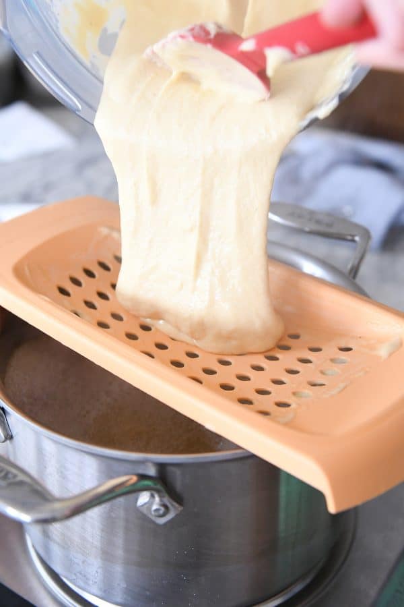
The red spatula handle at (x=313, y=35) — depth (cm)?
72.8
Distance of the pot handle at (x=323, y=228) from the lens (cm)?
105.3
Please tell me the depth of the red spatula as seen from the camera. Give it in cm.
79.6
Relative to the camera, is the point at (x=291, y=442) farther off than the point at (x=165, y=118)?
No
Depth of the point at (x=174, y=352) from the viewer (cm)?
87.3
How far does the point at (x=238, y=217) lie from the point of view of this shot (cm)?
86.4
I want to know how far the red spatula at (x=249, y=52) is from the pot handle at (x=323, y=228). Give it in cm.
28.6
